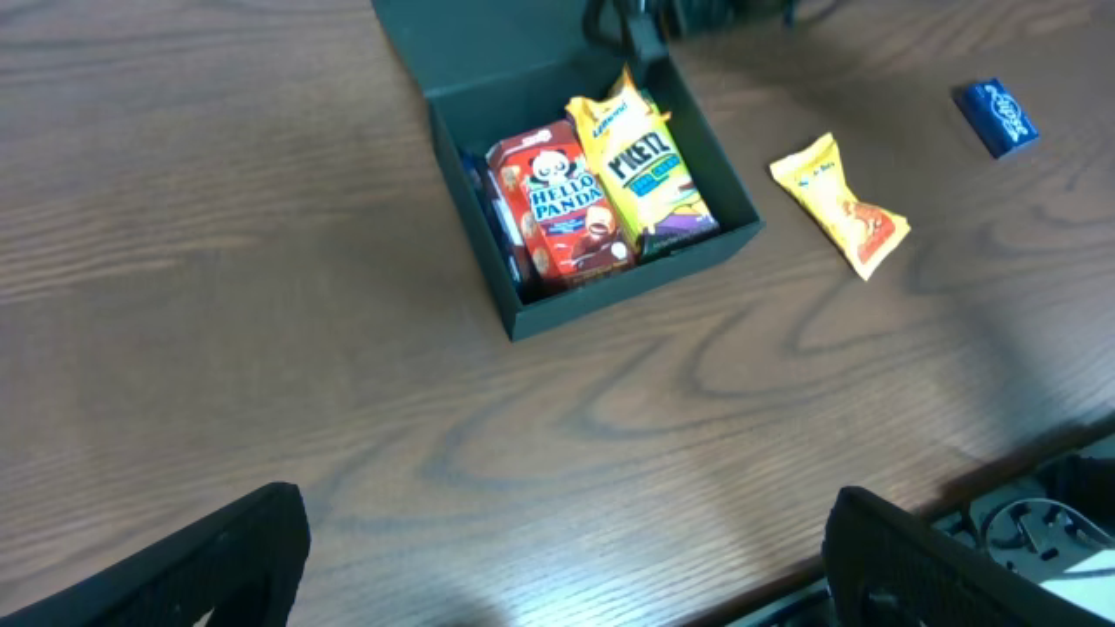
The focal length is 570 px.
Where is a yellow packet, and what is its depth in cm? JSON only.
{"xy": [864, 229], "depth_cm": 49.7}
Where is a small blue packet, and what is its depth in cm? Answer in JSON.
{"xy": [1000, 122], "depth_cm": 54.7}
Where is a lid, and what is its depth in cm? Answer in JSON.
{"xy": [466, 40], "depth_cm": 45.2}
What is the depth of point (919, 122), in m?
0.565
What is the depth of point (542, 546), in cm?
40.9
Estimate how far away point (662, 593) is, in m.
0.410
